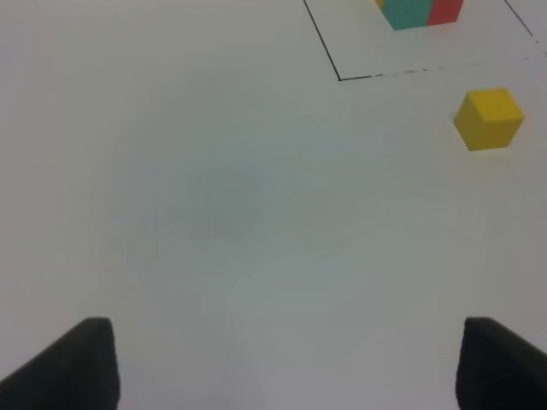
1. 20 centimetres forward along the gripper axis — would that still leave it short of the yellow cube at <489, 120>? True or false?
true
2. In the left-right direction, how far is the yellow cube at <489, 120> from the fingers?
right 18.4 centimetres
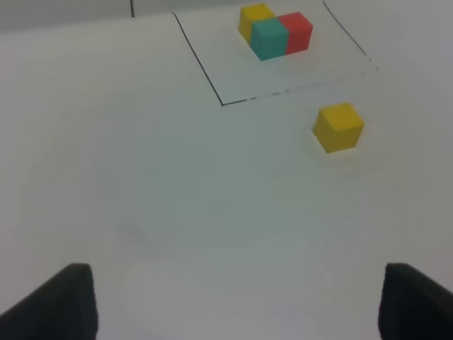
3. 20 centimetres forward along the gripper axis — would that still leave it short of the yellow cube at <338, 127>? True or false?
true
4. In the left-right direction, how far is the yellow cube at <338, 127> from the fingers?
right 12.3 centimetres
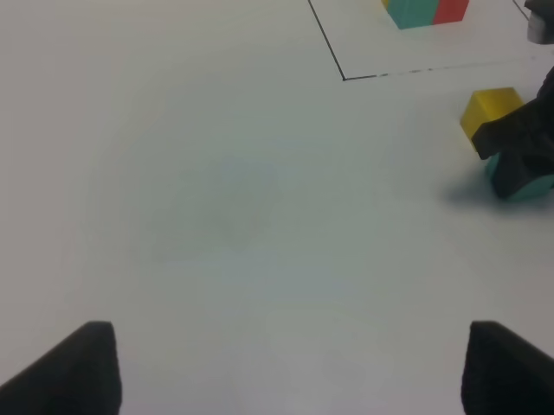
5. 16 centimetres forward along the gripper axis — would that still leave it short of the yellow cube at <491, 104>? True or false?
true
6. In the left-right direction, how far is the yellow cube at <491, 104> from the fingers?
right 18.4 centimetres
